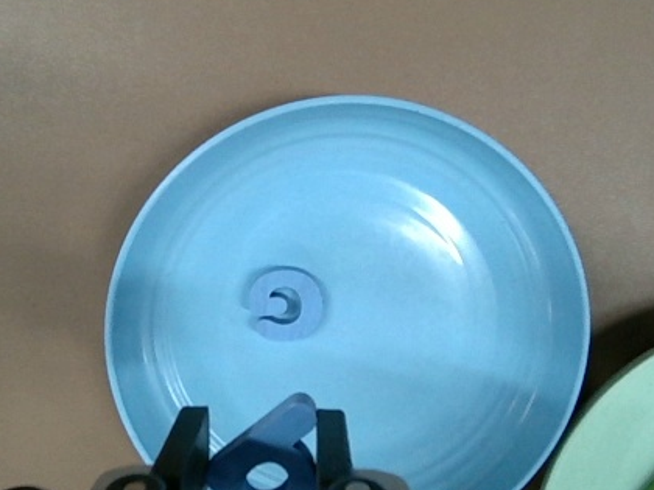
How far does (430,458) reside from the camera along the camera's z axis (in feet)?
0.901

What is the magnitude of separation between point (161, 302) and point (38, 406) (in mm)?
80

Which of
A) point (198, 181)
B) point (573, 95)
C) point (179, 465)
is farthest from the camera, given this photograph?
point (573, 95)

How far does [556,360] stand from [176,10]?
215 millimetres

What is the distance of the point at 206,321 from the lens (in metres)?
0.261

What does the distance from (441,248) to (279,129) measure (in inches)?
3.40

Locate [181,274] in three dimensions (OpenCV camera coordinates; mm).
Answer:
(-62, 12, 254)

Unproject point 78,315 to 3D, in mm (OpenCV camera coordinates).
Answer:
(-110, 31, 263)

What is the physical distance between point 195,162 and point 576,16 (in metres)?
0.170

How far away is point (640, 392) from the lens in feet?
0.886

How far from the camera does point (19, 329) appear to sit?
26.2 cm

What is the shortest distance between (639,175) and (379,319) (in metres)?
0.130

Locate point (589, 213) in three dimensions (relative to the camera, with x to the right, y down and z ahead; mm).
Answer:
(115, -14, 270)

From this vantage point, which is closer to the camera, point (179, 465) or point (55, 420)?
point (179, 465)

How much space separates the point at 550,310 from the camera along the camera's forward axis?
0.838 feet

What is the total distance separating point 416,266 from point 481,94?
79 mm

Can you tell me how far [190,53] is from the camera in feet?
0.812

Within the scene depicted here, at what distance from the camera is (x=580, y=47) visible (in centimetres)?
25.7

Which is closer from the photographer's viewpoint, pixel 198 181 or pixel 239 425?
pixel 198 181

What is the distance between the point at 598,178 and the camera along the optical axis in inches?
10.53

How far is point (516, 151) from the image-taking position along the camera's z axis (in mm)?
263

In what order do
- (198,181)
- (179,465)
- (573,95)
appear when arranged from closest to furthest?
(179,465) < (198,181) < (573,95)

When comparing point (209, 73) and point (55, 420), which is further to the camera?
point (55, 420)
